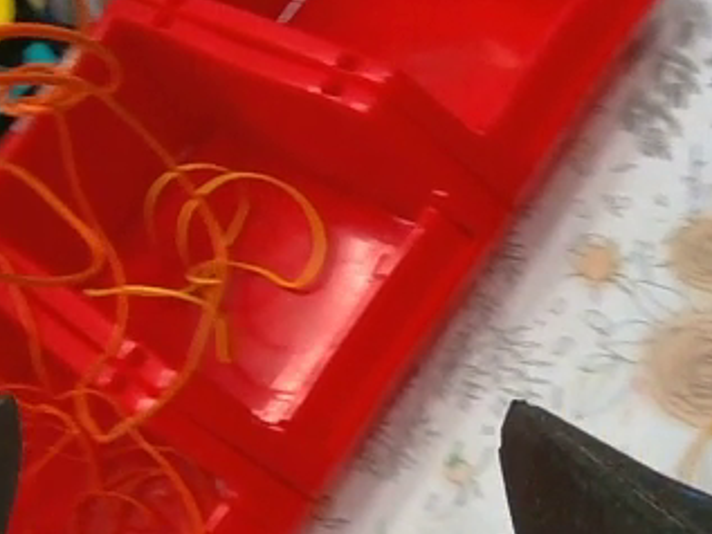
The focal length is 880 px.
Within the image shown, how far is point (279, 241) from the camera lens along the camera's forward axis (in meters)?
0.372

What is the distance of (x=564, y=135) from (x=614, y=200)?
0.035 metres

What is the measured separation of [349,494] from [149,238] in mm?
154

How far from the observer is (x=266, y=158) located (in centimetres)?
39.2

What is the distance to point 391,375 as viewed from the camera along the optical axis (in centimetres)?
30.0

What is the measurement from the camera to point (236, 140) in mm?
399

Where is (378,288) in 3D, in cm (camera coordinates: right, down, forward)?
(0.7, 0.7, 29.8)

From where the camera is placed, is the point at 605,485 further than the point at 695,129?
No

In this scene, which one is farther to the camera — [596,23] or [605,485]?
[596,23]

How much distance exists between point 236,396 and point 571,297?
13.2cm

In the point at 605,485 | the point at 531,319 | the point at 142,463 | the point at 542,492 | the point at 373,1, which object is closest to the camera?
the point at 605,485

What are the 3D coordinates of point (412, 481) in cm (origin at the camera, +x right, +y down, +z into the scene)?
(2.0, 7.6, 31.3)

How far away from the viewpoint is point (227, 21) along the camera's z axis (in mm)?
328

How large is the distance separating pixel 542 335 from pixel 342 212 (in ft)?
0.321

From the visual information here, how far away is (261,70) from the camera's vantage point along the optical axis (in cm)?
31.4

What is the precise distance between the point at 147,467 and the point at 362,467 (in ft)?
0.296

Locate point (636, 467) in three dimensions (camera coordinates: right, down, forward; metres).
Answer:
(0.036, 0.026, 0.114)

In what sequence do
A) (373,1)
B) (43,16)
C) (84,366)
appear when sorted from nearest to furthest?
(84,366) → (373,1) → (43,16)

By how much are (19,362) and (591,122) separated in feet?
0.791

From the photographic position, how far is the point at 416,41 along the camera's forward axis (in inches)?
15.63

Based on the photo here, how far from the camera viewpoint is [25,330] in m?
0.298

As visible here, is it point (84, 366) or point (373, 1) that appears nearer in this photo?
point (84, 366)

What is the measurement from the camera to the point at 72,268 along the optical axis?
1.265 feet
